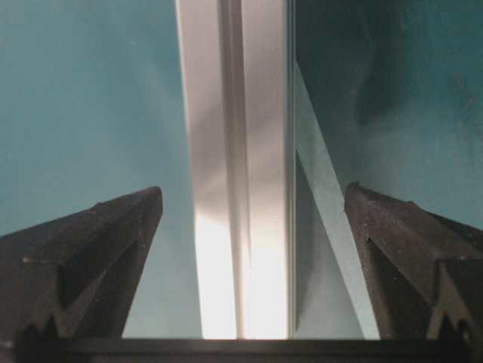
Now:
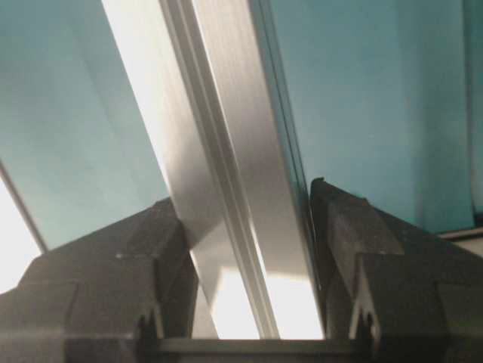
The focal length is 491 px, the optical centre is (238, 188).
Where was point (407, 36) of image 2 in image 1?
out of view
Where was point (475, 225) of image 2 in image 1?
out of view
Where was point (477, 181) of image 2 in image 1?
out of view
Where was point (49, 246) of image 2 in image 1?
out of view
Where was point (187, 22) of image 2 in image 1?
out of view
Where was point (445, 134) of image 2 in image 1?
out of view
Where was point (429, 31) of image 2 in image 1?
out of view
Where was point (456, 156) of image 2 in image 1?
out of view
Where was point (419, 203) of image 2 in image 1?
out of view
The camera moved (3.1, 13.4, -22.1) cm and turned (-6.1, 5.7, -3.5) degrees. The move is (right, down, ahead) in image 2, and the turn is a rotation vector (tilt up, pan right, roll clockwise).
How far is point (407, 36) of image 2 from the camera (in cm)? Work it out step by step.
Same point in image 1: out of view, so can't triangulate
Depth ≈ 42.3 cm
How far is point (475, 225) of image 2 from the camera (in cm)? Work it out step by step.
Same point in image 1: out of view, so can't triangulate
Depth ≈ 51.0 cm
